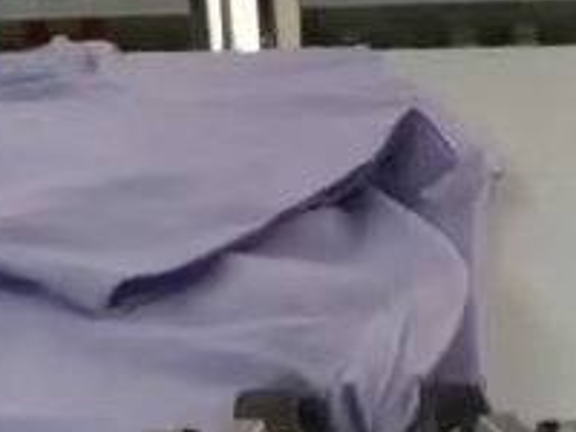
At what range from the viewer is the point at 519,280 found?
0.30 m

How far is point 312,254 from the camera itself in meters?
0.30

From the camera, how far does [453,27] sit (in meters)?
1.21

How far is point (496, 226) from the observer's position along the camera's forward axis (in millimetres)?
329

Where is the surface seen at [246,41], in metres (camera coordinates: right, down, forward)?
(-0.040, -0.173, 0.938)

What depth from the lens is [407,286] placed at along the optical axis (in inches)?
11.04

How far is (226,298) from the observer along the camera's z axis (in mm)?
287

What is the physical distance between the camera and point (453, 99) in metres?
0.43

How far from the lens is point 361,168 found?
0.34m

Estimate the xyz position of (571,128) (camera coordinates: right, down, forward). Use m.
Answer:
(0.121, -0.037, 0.394)

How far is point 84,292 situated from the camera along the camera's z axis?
11.27 inches
